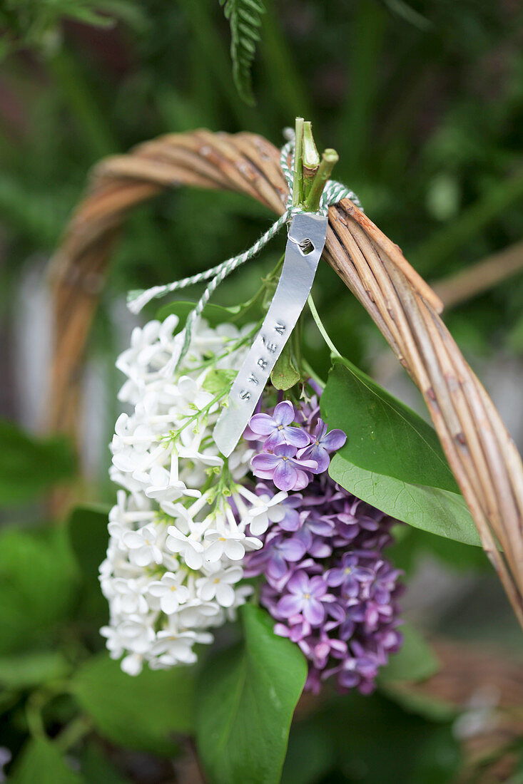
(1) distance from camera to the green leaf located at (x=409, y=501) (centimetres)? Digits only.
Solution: 23
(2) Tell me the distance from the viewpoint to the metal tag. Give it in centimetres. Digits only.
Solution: 23
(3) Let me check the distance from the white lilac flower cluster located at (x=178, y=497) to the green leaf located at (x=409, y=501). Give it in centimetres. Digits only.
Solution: 6
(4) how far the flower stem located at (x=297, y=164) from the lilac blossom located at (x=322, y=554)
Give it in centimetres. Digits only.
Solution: 11
